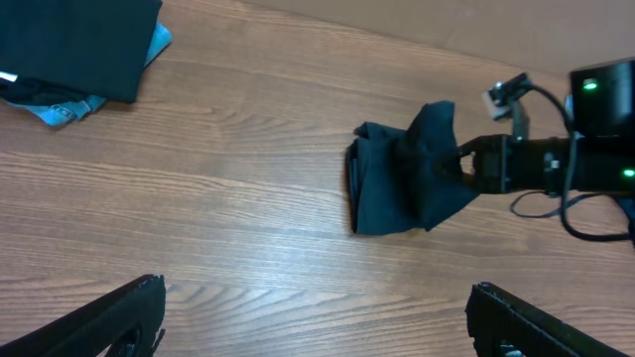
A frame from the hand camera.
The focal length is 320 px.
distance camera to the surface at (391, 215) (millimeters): 524
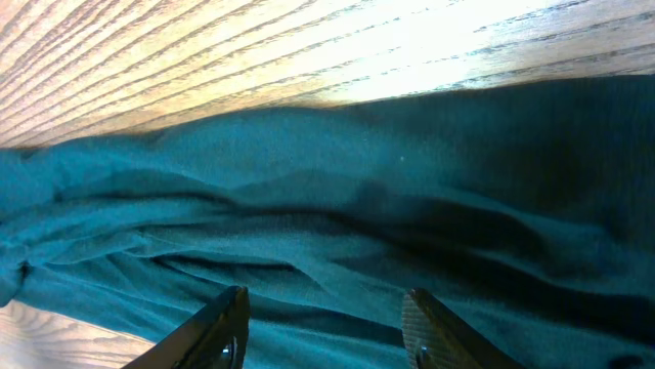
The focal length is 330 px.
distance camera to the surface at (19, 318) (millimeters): 410
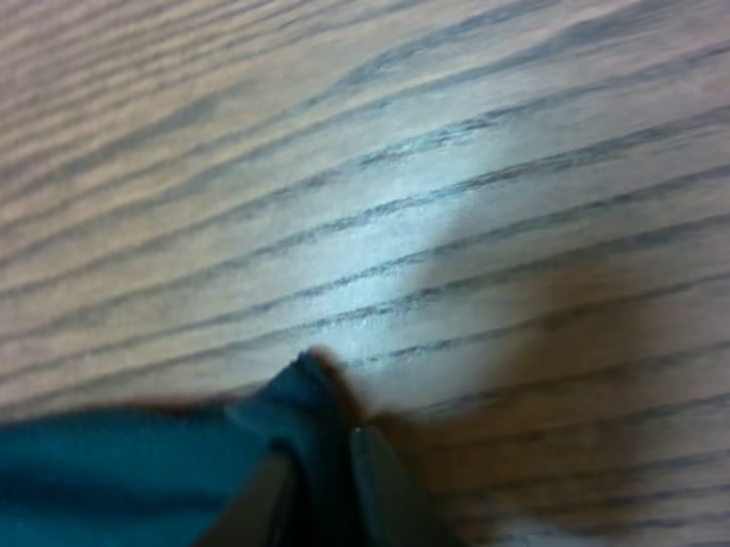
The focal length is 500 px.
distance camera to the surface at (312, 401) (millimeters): 105
